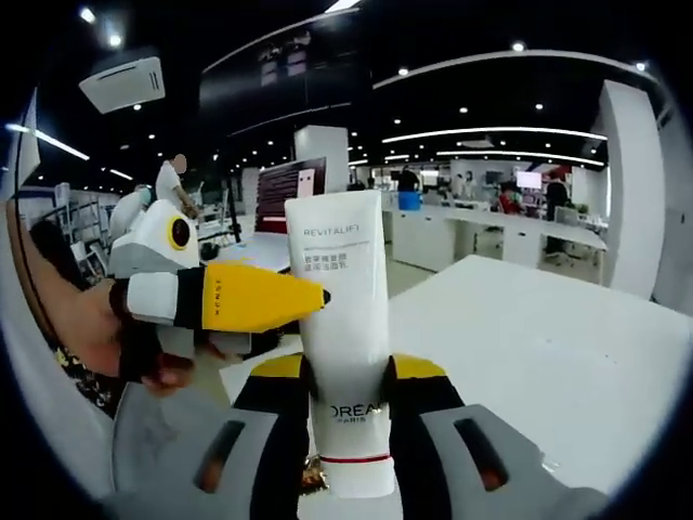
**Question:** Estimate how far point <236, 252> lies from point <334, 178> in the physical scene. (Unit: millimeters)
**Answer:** Approximately 4417 mm.

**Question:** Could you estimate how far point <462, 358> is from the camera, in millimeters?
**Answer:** About 398 mm from the camera.

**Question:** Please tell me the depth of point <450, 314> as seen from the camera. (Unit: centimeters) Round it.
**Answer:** The depth is 57 cm.

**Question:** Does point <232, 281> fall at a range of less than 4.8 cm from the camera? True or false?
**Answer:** false

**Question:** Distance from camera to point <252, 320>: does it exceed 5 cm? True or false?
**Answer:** true

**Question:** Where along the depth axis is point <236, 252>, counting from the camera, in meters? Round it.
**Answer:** It's roughly 0.62 m from the lens.

